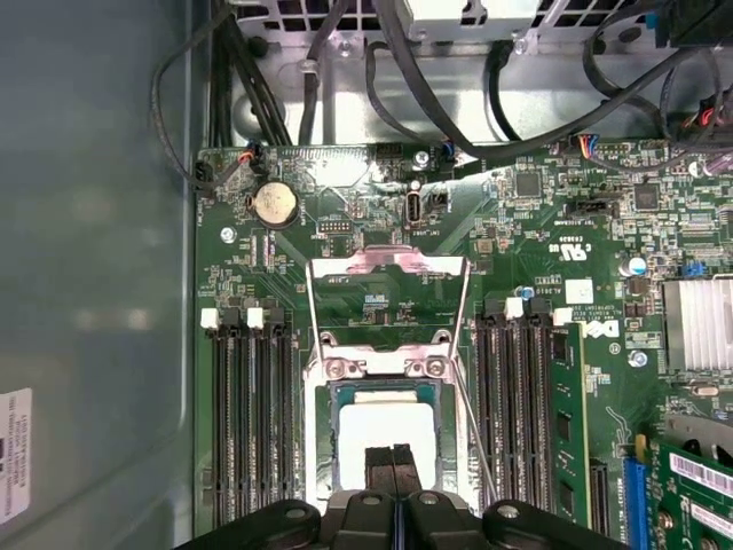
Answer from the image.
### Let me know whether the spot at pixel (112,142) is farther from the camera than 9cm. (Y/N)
Y

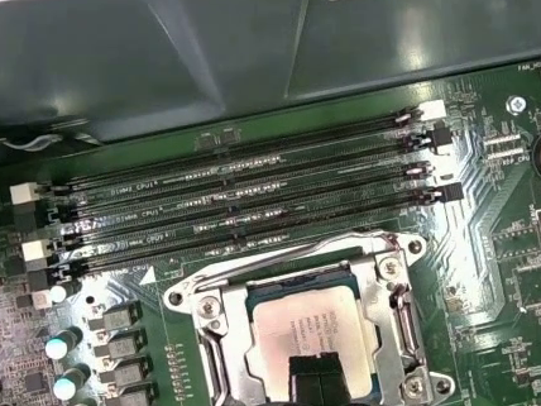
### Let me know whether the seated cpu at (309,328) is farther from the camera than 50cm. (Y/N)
N

